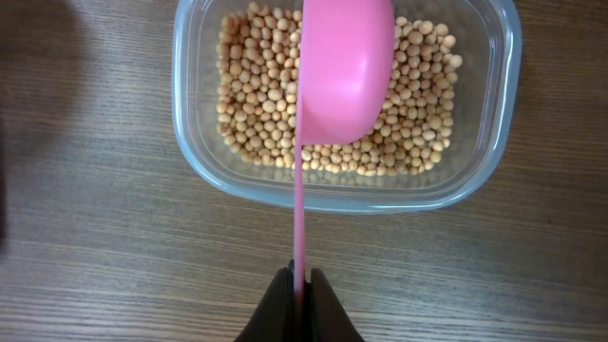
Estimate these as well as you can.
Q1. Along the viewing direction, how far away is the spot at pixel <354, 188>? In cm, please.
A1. 16.2

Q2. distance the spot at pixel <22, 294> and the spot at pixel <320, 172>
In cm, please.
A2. 25.1

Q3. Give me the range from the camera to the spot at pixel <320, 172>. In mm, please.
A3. 184

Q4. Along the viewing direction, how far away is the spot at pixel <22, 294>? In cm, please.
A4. 23.5

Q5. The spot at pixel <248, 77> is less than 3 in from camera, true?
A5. no

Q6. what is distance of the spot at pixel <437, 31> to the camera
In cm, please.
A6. 17.0

